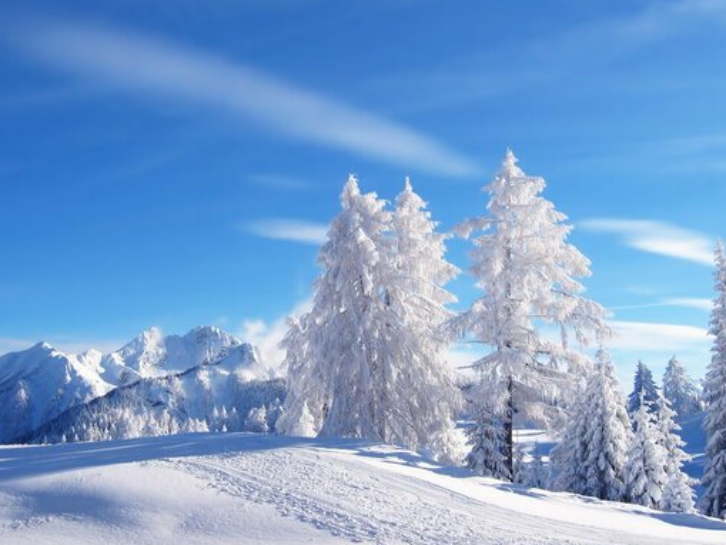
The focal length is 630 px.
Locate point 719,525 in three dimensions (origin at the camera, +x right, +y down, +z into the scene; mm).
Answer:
(9195, 6527, 16289)

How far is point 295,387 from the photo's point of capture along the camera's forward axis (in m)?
27.9

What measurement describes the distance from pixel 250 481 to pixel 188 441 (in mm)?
4987

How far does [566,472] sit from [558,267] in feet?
69.8

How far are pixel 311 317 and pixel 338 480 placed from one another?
12048 millimetres

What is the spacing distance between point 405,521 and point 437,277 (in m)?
16.8

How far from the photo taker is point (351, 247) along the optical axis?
25.7 meters

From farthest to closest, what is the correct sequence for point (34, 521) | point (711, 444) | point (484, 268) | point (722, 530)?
point (711, 444)
point (484, 268)
point (722, 530)
point (34, 521)

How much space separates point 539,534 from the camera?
43.9 feet

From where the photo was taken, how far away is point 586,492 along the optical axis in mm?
37322

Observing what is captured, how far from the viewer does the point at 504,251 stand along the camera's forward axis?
74.3 ft

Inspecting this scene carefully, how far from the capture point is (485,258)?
74.3 ft

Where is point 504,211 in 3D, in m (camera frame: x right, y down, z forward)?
(5.14, -2.21, 22.91)

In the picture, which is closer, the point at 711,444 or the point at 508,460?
the point at 508,460

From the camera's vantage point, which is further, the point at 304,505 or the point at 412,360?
the point at 412,360

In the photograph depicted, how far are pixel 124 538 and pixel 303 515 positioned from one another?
11.4 feet

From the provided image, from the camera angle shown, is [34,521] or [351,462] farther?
[351,462]

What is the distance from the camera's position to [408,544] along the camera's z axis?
12.1 meters

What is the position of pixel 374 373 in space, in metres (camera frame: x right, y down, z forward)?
(0.47, 4.10, 25.72)

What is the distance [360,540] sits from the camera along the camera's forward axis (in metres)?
12.2

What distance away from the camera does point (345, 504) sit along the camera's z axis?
13847 millimetres

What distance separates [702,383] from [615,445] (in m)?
6.13

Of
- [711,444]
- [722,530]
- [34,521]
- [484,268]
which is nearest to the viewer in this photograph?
[34,521]
